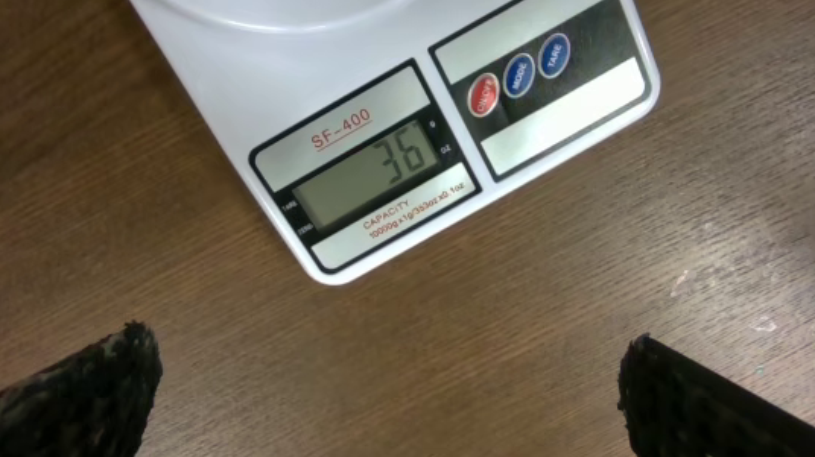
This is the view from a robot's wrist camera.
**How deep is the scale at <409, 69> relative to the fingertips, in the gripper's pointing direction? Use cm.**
10.2 cm from the fingertips.

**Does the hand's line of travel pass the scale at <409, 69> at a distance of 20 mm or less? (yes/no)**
No.

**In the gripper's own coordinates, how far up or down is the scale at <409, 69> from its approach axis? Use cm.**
The gripper should go 3.3 cm up.

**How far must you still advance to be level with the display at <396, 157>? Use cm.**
Estimated 9.5 cm.

